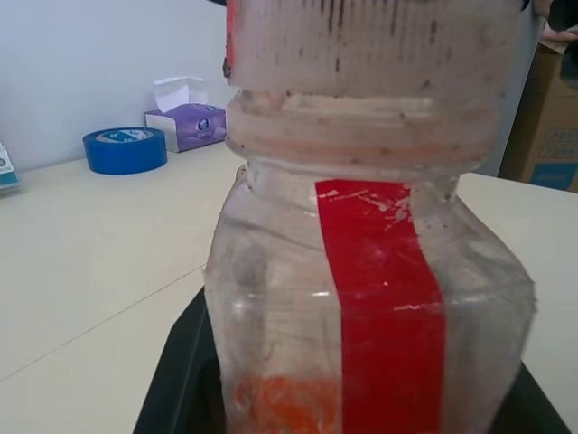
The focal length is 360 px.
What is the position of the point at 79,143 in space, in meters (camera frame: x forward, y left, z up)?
(0.575, 0.341, 0.124)

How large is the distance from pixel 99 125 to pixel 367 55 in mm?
633

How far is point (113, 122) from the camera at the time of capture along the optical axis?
23.88 inches

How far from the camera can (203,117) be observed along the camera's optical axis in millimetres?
639

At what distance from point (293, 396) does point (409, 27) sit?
0.230 feet

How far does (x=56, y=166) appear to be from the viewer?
546mm

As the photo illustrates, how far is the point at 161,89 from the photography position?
62.4cm

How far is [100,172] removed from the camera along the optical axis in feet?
1.725

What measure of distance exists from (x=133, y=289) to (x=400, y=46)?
0.282m

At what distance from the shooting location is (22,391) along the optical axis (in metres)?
0.206

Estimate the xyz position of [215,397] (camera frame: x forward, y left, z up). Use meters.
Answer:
(0.063, 0.013, -0.032)

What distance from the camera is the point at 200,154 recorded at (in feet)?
2.040

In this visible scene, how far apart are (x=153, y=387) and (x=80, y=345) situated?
218 millimetres

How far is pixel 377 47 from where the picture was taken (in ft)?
0.219

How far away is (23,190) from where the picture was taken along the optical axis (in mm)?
464

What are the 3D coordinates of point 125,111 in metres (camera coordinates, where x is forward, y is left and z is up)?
(0.616, 0.286, 0.187)
